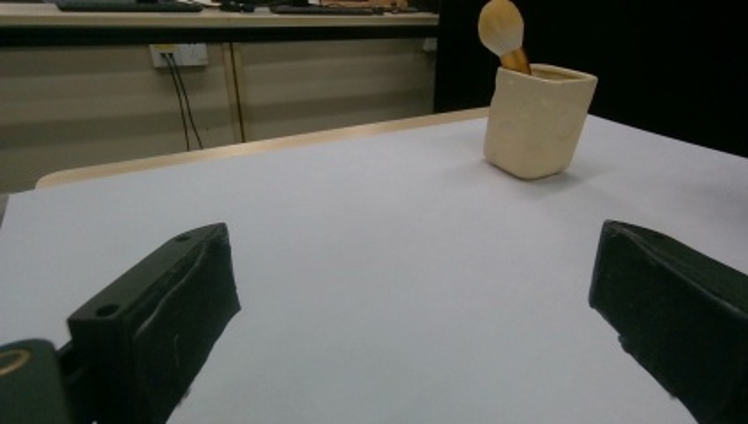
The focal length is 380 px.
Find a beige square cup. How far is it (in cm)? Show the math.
Location: (540, 101)
Opposite edges: (490, 110), (579, 132)
Size in pixels = √((579 - 490)² + (132 - 110)²) = 92 px
Physical size ≈ 9.6 cm
Distance from the camera = focal length × physical size / size in pixels = 380 × 9.6 / 92 = 39.7 cm
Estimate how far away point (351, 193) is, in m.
0.383
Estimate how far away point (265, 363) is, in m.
0.209
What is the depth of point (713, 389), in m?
0.061
